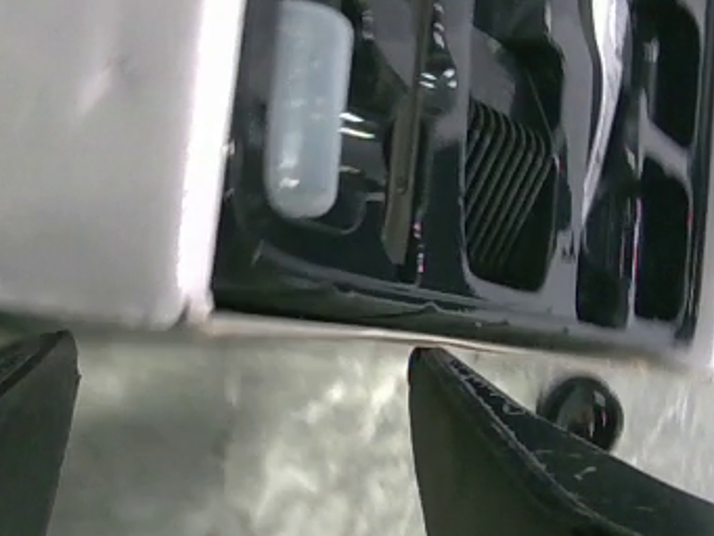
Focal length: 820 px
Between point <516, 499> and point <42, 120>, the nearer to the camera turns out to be point <516, 499>.
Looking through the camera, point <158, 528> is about 17.2 centimetres away.
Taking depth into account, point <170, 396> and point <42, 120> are 7.6 centimetres apart.
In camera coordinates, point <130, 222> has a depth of 10.5 centimetres.
